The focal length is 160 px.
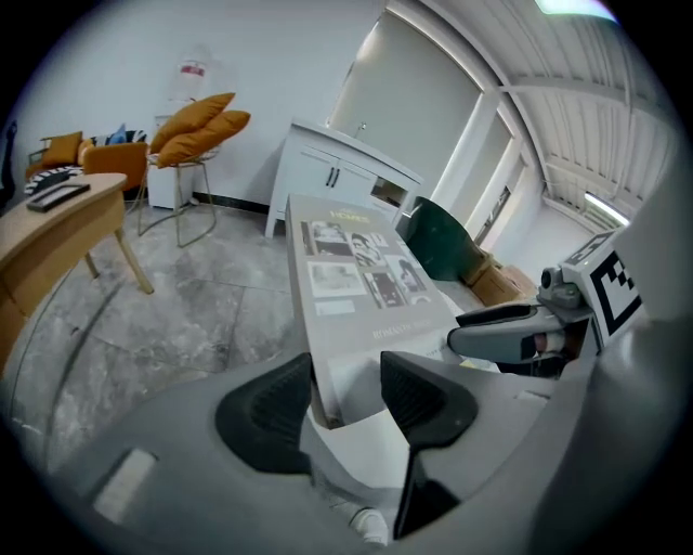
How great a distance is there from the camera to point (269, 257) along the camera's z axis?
2.983 ft

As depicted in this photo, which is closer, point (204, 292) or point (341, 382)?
point (341, 382)

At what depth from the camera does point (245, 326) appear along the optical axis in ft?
1.760

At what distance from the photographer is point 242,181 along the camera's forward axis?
1152 millimetres

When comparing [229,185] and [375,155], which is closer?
[375,155]

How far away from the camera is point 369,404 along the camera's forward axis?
0.297 ft

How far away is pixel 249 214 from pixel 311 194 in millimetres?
697

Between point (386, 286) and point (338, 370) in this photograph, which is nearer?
point (338, 370)

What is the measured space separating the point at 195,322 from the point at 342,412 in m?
0.657

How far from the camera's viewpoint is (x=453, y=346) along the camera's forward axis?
13.5 cm

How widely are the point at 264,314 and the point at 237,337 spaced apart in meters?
0.143

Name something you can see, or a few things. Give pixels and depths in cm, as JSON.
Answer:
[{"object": "white cabinet", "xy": [336, 178], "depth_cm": 94.4}, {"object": "book", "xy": [358, 282], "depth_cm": 13.1}, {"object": "dark green chair", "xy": [444, 239], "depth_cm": 132.9}]

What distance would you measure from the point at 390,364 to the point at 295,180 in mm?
1085

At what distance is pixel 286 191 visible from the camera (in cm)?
92.0

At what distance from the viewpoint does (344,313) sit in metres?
0.114

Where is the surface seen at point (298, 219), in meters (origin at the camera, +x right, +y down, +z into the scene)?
(-0.045, -0.055, 0.148)

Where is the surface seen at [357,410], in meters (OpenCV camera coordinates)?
(0.007, 0.084, 0.087)

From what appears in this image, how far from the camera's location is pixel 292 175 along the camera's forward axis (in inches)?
34.16
